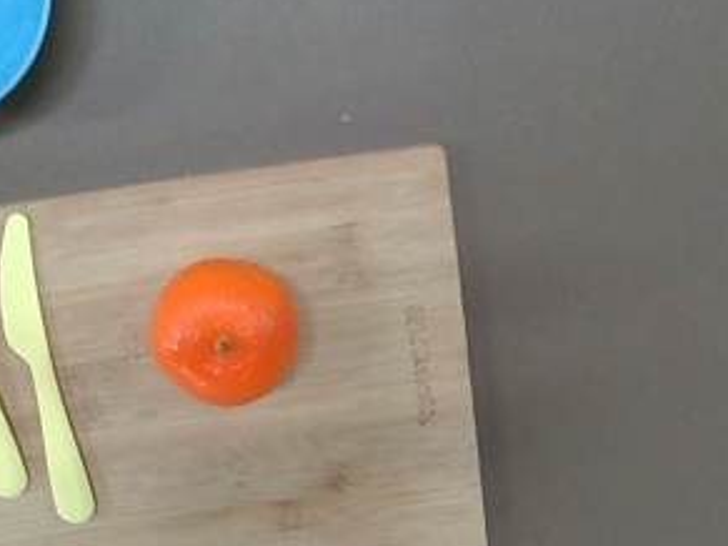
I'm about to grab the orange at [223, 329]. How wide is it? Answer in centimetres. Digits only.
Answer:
7
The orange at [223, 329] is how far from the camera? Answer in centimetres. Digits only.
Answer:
47
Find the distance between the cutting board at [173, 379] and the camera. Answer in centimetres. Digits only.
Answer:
48
